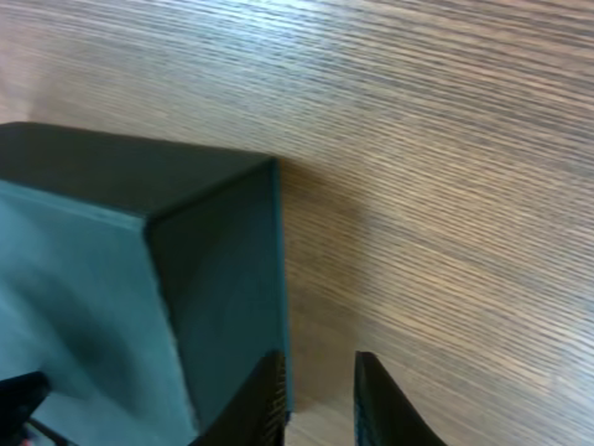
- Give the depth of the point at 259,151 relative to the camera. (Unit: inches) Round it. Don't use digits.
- eight inches
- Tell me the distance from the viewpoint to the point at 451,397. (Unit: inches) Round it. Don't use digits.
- eight inches
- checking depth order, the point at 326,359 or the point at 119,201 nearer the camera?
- the point at 119,201
